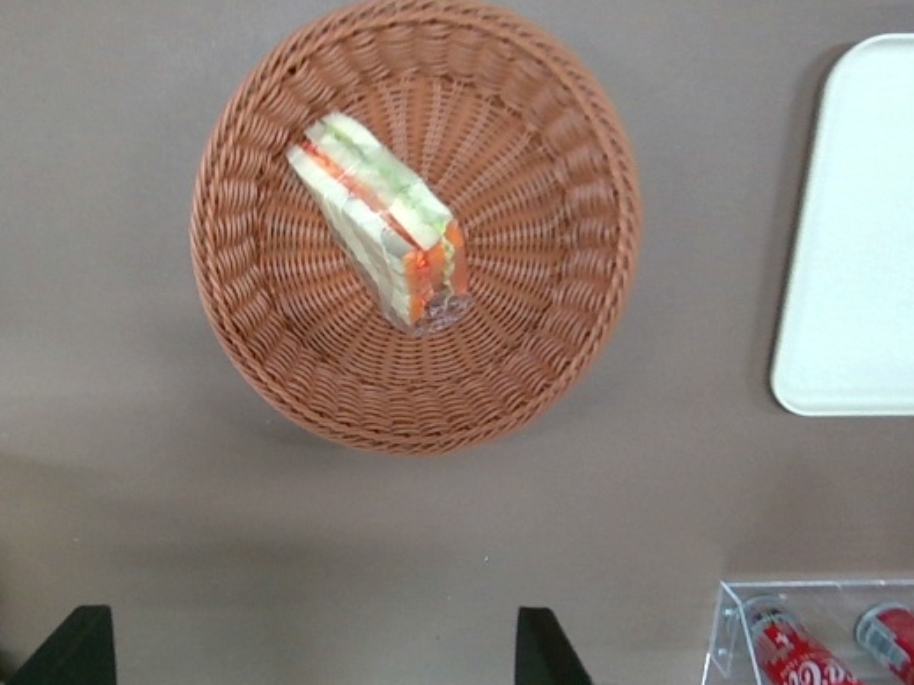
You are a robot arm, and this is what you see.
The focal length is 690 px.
**Question:** Of the sandwich located at (x=379, y=238) and the reddish-brown wicker basket located at (x=543, y=301), which lies nearer to the camera?
**Answer:** The sandwich, I think.

**Question:** Test: the reddish-brown wicker basket located at (x=543, y=301) width greater than 10 cm?
**Answer:** Yes.

**Question:** In the real world, how long is the sandwich located at (x=379, y=238)? [cm]
**Answer:** My estimate is 16.0 cm.

